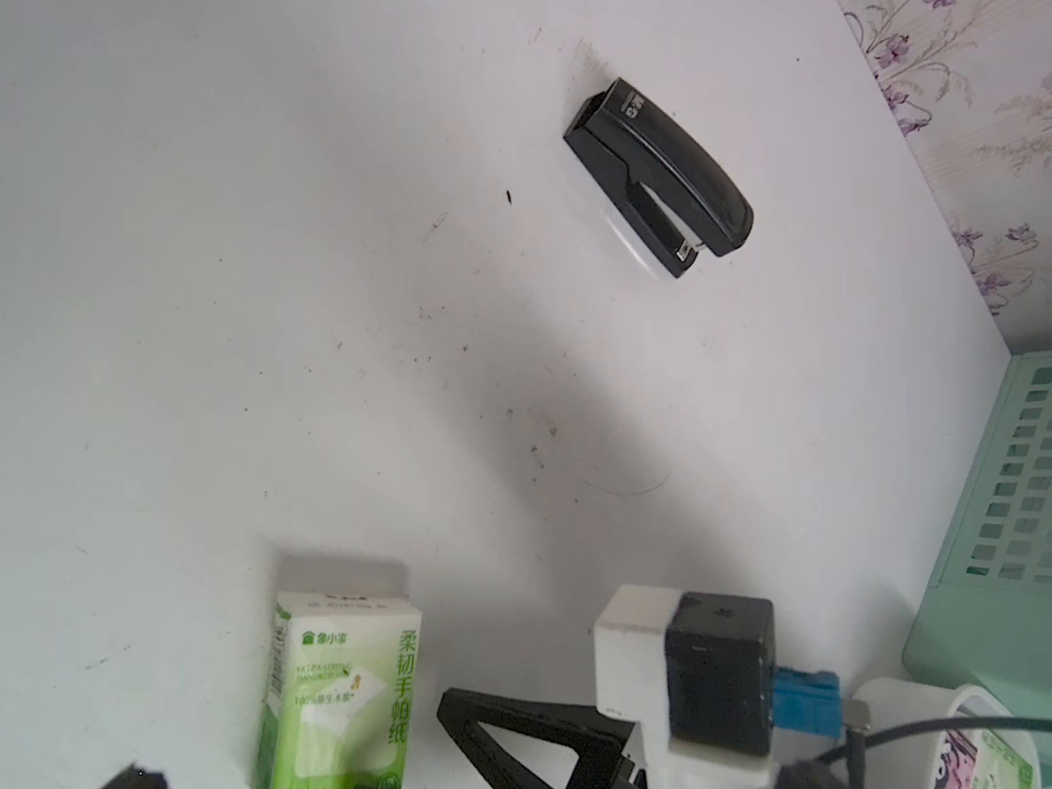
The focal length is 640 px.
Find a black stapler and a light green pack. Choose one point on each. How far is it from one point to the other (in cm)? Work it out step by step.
Black stapler: at (640, 156), depth ≈ 31.7 cm
Light green pack: at (344, 641), depth ≈ 23.3 cm
Offset in the image plane ≈ 23.9 cm
Depth offset = 31.7 − 23.3 = 8.4 cm
Straight-line distance = √(offset in the image plane² + depth offset²) = √(23.9² + 8.4²) = 25.3 cm
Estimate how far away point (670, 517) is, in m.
0.362
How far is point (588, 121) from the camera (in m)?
0.316
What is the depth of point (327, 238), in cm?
26.6
